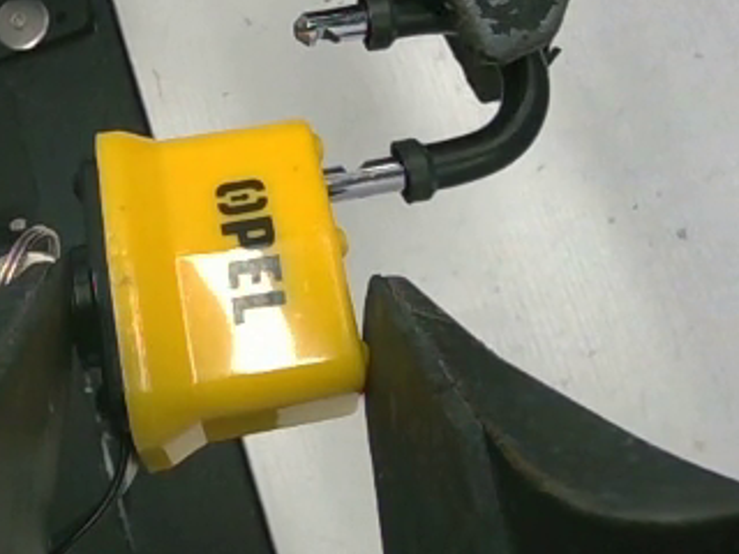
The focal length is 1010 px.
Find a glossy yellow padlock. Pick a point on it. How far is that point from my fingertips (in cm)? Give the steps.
Where the fingertips would meet: at (217, 287), depth ≈ 14.9 cm
Glossy yellow padlock: at (241, 352), depth ≈ 13.5 cm
Forward = object depth - fingertip depth = 13.5 - 14.9 = -1.4 cm
Right of the fingertips ≈ 0.3 cm
Down from the fingertips ≈ 0.7 cm
Distance = √(forward² + right² + down²) = √((-1.4)² + 0.3² + 0.7²) = 1.6 cm
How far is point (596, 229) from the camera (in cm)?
46.4
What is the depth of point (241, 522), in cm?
46.3
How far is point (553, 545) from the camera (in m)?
0.062
